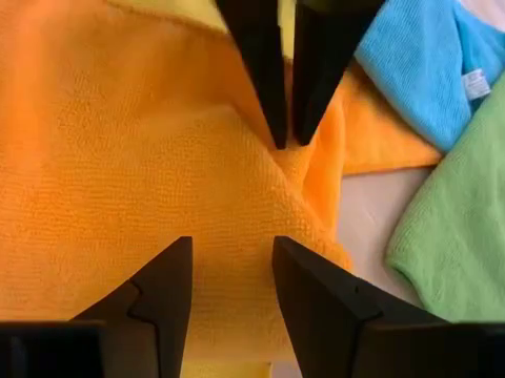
If the gripper moves 0.3 metres in the direction it points, is it still short of the white tag, or not?
=> no
left or right of the jaws: the orange towel located at (72, 143)
=> left
How far away is the blue towel located at (426, 43) from the hand's fingertips (metres)? Leave out the unit.
=> 0.228
